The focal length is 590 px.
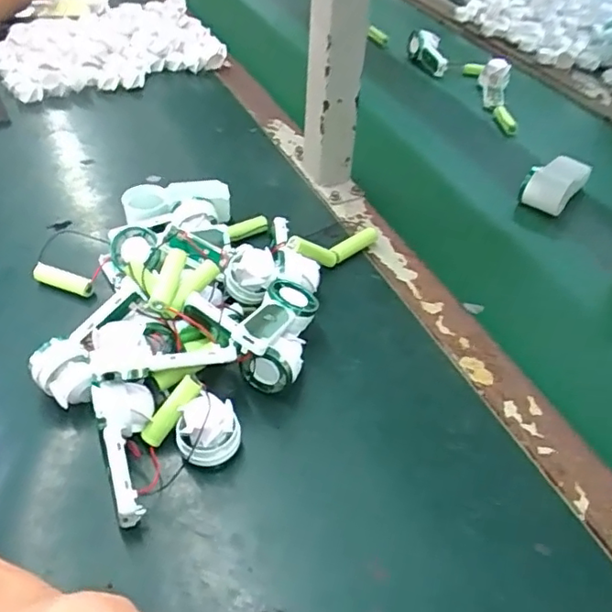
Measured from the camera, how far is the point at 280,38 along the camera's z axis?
108.8 cm

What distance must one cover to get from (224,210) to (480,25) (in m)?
0.656

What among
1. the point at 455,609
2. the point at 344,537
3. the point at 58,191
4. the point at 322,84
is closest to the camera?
the point at 455,609

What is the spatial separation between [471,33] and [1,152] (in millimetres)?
752

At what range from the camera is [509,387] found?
1.436 feet

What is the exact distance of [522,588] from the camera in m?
0.333

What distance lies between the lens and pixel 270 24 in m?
1.105

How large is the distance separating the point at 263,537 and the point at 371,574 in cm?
6.7

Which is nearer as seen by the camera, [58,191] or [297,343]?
[297,343]

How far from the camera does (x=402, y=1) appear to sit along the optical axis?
1209 millimetres

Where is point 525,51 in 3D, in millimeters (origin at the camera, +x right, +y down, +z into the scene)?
(343, -398, 920)

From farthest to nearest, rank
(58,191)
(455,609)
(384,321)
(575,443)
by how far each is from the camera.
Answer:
(58,191) > (384,321) > (575,443) > (455,609)

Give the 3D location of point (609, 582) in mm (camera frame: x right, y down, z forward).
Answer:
(177, 161, 342)

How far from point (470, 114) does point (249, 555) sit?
2.165 feet

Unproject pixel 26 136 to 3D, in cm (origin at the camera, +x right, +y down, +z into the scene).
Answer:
(-35.6, -21.6, 74.8)

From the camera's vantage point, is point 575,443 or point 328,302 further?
point 328,302

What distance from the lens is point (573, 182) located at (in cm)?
59.1

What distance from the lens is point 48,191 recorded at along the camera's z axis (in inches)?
27.01

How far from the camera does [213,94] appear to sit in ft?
2.759

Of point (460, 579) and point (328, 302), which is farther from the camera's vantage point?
point (328, 302)

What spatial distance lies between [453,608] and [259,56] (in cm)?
113.3

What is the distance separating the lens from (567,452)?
0.396 metres

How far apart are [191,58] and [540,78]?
515mm
